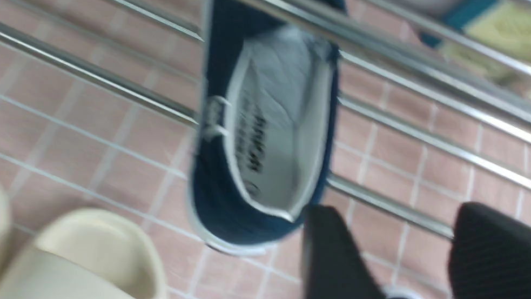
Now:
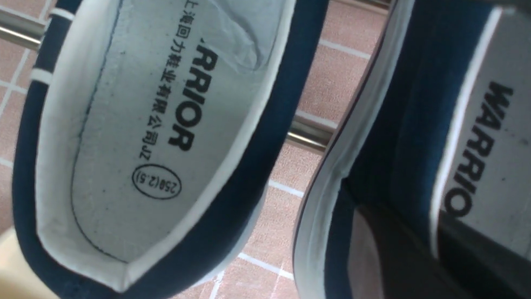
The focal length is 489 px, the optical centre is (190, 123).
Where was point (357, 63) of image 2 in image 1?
hidden
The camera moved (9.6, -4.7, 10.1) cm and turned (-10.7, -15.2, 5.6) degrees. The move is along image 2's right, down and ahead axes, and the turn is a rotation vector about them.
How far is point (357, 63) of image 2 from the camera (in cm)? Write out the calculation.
Match in image 1: hidden, so can't triangulate
Estimated depth: about 25.7 cm
